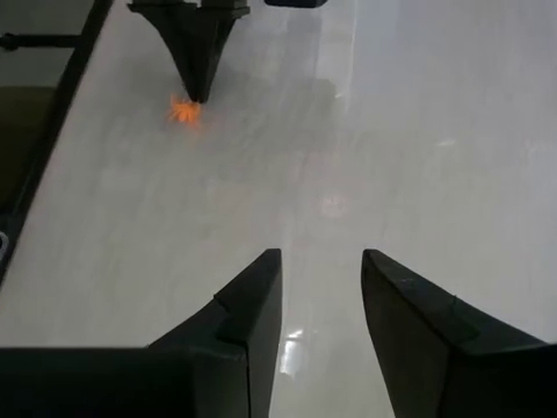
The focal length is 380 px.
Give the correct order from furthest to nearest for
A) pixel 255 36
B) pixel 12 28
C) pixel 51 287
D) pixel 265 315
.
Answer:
pixel 12 28 > pixel 255 36 > pixel 51 287 > pixel 265 315

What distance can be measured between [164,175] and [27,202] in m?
0.11

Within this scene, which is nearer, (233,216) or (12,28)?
(233,216)

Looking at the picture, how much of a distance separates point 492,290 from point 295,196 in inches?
5.45

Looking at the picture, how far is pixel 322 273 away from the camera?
0.24 metres

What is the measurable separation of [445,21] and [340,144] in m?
0.15

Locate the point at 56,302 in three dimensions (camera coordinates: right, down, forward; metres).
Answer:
(-0.151, 0.064, 0.262)

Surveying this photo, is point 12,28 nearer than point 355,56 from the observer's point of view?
No

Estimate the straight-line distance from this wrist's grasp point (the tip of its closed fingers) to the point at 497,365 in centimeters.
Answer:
6.1

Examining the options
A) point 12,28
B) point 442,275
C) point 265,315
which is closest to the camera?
point 265,315

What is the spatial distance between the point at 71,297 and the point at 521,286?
0.29 m

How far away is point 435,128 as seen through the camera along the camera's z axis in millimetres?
271

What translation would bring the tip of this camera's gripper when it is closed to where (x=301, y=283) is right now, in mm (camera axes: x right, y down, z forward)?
(0, 30, 133)

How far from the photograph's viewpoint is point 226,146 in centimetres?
29.1

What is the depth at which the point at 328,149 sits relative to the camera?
27.7 cm

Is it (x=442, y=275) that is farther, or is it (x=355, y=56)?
(x=355, y=56)

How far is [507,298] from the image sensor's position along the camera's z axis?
0.22 m

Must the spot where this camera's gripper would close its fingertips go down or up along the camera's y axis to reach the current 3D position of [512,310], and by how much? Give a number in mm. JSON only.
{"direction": "down", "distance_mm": 42}

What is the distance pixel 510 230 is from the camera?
234 mm

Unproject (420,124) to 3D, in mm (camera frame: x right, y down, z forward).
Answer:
(105, -62, 273)

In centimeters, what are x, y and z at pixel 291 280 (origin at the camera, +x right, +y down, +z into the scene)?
(0.9, 4.6, 24.4)

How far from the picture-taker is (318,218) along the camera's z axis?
0.844 feet

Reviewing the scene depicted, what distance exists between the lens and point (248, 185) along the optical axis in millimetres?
275

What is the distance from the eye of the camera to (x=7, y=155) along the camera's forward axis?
1.051 feet

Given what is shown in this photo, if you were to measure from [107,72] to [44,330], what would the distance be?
0.723 ft

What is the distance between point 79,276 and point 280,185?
154mm

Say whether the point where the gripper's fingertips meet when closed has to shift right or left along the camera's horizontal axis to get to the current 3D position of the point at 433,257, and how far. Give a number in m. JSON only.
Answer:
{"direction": "right", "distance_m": 0.083}
